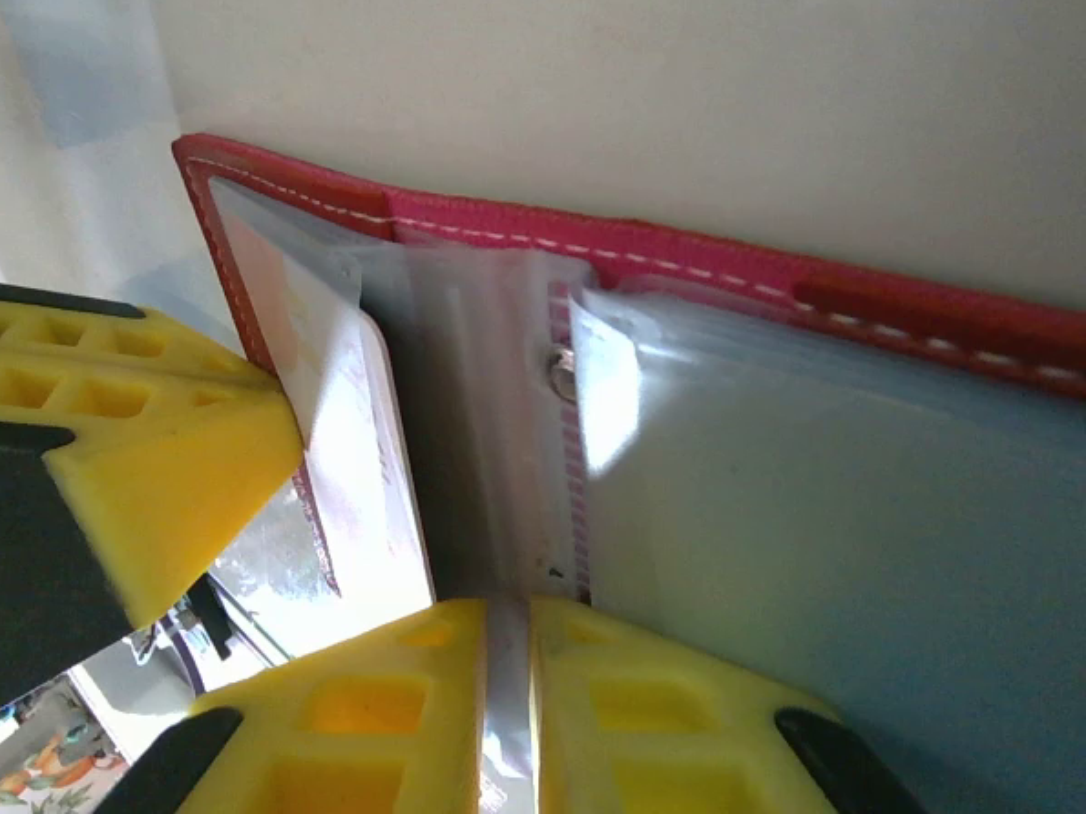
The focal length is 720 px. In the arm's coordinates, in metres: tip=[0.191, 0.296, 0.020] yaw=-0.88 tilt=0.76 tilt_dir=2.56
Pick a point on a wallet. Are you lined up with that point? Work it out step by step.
Wallet: at (804, 466)
Where the gripper would land if it went straight down: (513, 627)
Offset right in the picture ≈ 0.026 m
Offset up in the picture ≈ 0.047 m
Picture right, in the arm's axes = (cos(yaw), sin(yaw)) = (cos(-0.88), sin(-0.88)) = (0.637, -0.771)
Picture up, in the arm's axes = (-sin(yaw), cos(yaw)) = (0.771, 0.637)
Move = offset right * picture right + offset up * picture up = 0.026 * (0.637, -0.771) + 0.047 * (0.771, 0.637) = (0.053, 0.010) m
New position = tip + move = (0.191, 0.296) + (0.053, 0.010) = (0.244, 0.306) m
Distance to move = sqrt(0.053^2 + 0.010^2) = 0.054 m
Lined up (within 0.02 m)? 0.054 >= 0.02, so no
